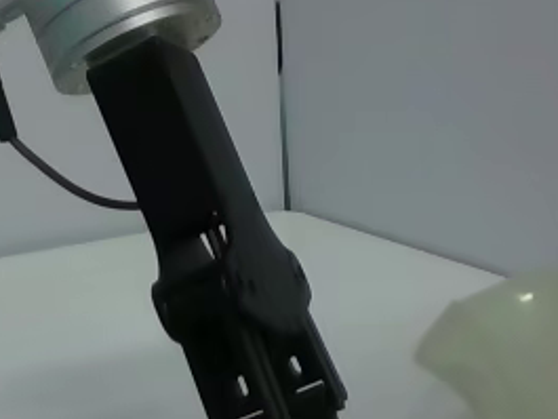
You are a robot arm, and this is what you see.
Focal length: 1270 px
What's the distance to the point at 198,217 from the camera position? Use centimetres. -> 35 cm
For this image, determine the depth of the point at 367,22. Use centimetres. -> 87 cm
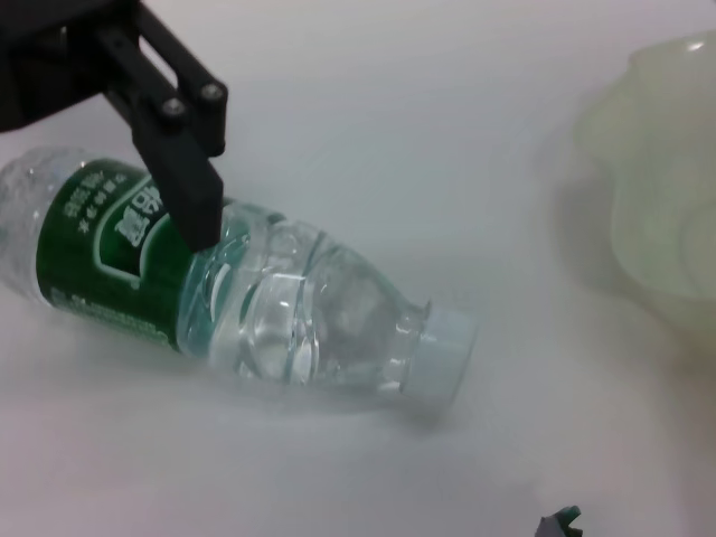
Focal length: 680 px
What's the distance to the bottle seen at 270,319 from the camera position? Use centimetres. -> 22 cm
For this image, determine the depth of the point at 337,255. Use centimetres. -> 23 cm
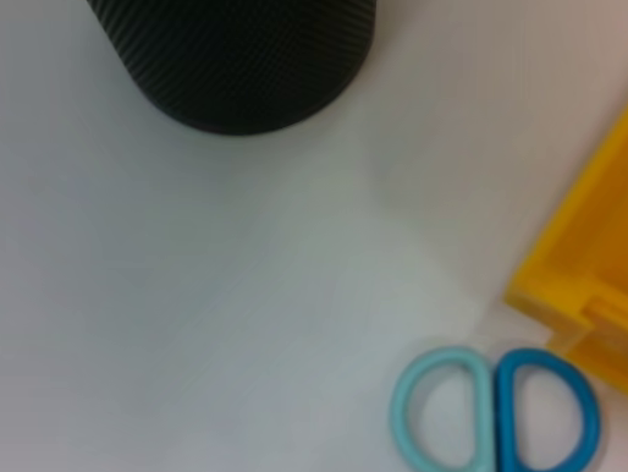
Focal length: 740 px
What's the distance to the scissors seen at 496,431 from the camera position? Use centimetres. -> 19 cm
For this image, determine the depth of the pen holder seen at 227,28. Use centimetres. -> 17 cm
